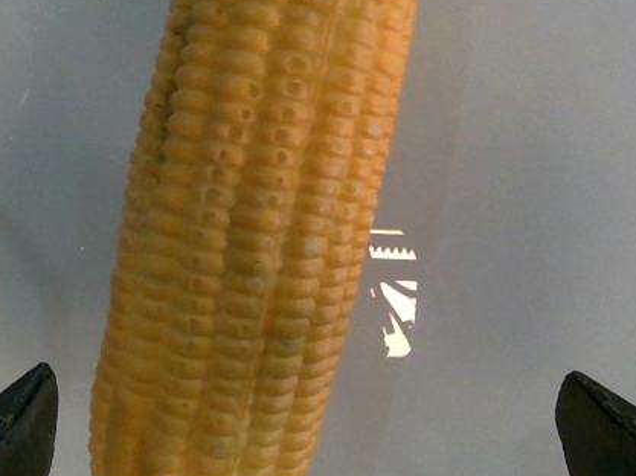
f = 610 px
(1) Let me know the depth of point (58, 292). Report lengths in centimetres.
Solution: Depth: 16 cm.
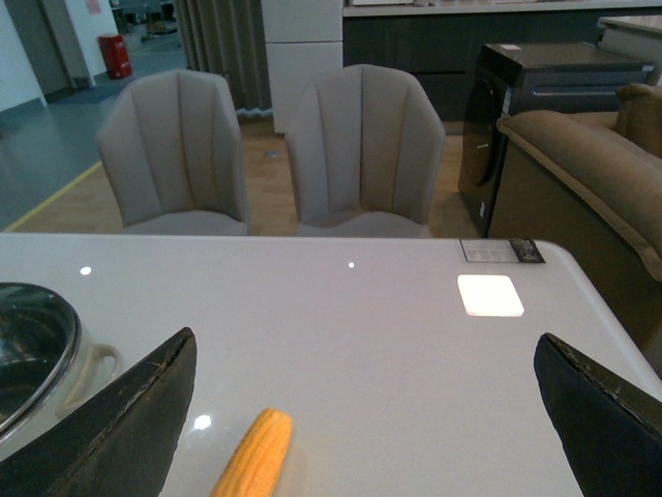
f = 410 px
(2) Let me know the depth of point (518, 271). Report lengths in centimetres.
Solution: Depth: 71 cm.
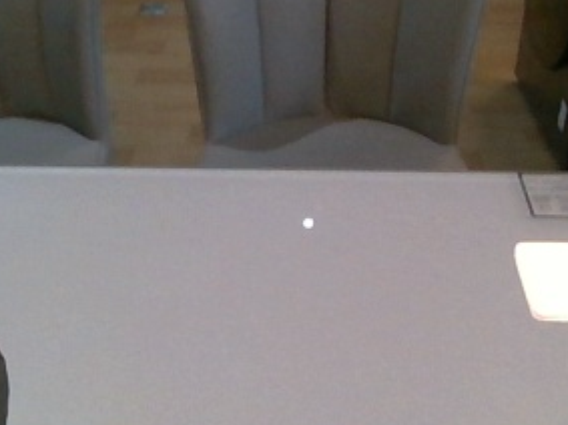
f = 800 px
(3) Let me know the depth of point (207, 49). Report lengths in centimetres.
Solution: Depth: 124 cm.
